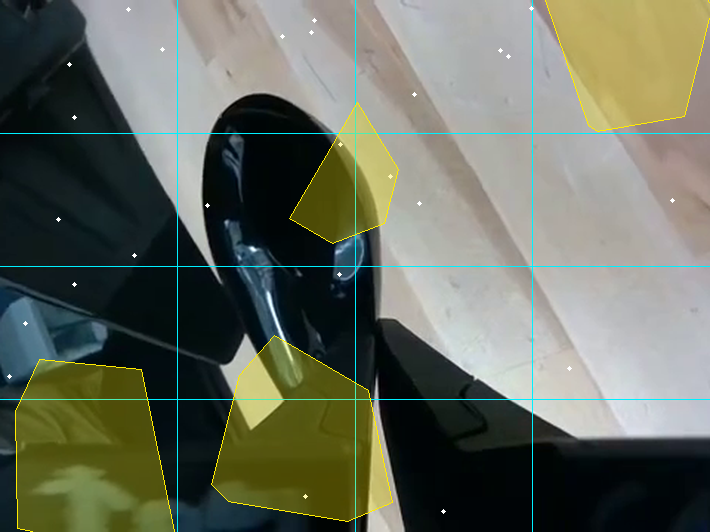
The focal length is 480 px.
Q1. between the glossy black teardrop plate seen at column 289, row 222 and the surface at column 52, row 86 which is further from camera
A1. the glossy black teardrop plate seen at column 289, row 222

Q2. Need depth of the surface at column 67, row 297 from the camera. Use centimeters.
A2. 9.9 centimetres

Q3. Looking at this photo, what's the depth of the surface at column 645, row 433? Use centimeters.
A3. 16.2 centimetres

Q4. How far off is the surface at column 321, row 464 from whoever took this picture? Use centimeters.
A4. 3.4 centimetres

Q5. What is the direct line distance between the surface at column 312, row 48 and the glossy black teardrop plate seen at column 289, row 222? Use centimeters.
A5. 11.6 centimetres

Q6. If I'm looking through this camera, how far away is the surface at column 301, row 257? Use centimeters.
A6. 12.1 centimetres

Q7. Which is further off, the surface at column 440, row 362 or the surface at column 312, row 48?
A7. the surface at column 312, row 48

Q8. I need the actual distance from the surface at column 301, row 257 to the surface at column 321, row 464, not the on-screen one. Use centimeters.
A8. 8.8 centimetres

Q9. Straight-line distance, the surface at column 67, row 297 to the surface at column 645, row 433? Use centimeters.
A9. 17.6 centimetres

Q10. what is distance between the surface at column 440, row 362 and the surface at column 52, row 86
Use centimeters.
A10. 8.8 centimetres

